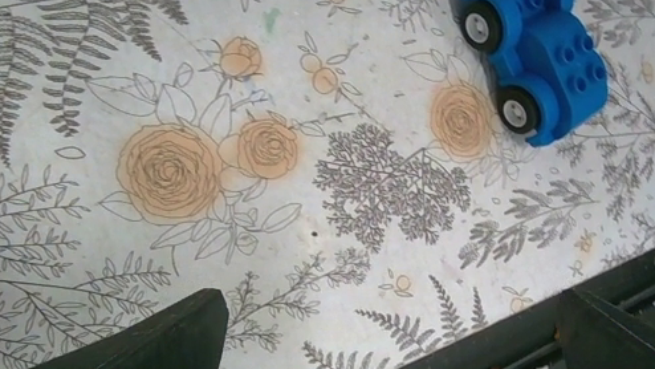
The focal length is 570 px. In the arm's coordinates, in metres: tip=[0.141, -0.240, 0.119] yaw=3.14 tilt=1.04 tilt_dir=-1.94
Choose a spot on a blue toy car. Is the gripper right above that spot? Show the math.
Blue toy car: pixel (519, 24)
Going straight down, the gripper lands at: (264, 280)
Gap right in the image ≈ 0.117 m
Gap up in the image ≈ 0.125 m
Image right, in the arm's axes = (cos(yaw), sin(yaw)) = (cos(3.14), sin(3.14)) = (-1.000, 0.002)
Image up, in the arm's axes = (-sin(yaw), cos(yaw)) = (-0.002, -1.000)
Move = gap right × image right + gap up × image up = 0.117 × (-1.000, 0.002) + 0.125 × (-0.002, -1.000) = (-0.117, -0.125) m
Target = tip + move = (0.141, -0.240) + (-0.117, -0.125) = (0.024, -0.365) m
Distance to move = √((-0.117)² + (-0.125)²) = 0.171 m
Lined up (within 0.02 m)? 0.171 ≥ 0.02, so no
